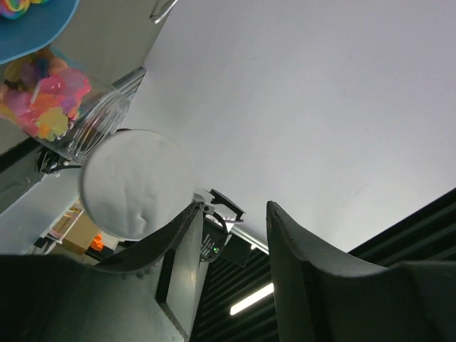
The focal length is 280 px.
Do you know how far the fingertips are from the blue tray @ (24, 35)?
185 mm

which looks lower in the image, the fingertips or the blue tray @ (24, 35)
the fingertips

